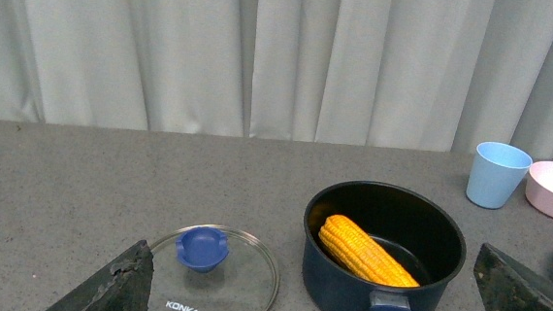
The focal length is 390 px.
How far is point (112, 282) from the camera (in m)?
0.080
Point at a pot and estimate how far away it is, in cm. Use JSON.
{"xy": [414, 230], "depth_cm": 47.1}
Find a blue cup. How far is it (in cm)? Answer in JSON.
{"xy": [501, 165], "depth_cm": 54.5}
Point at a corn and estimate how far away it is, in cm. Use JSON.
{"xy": [347, 241], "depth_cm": 43.1}
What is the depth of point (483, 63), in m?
0.678
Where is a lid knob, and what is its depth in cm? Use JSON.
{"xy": [203, 245], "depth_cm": 42.2}
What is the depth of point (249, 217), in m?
0.544
